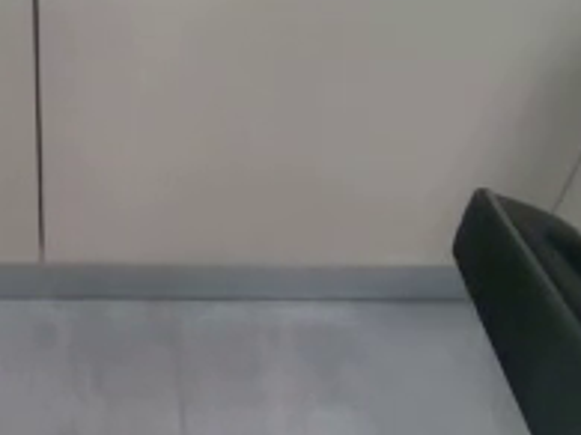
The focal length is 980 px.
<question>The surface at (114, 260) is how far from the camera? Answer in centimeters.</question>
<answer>It's 88.1 centimeters away.</answer>
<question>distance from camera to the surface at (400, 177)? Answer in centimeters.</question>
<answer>Estimated at 86.1 centimeters.</answer>
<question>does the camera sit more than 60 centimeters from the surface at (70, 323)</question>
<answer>Yes.</answer>
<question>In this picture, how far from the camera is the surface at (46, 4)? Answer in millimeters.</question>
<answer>I'd estimate 671 millimeters.</answer>
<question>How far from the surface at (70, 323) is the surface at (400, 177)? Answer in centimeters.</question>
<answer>About 36.9 centimeters apart.</answer>
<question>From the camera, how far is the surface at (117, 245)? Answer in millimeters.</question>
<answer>Roughly 869 millimeters.</answer>
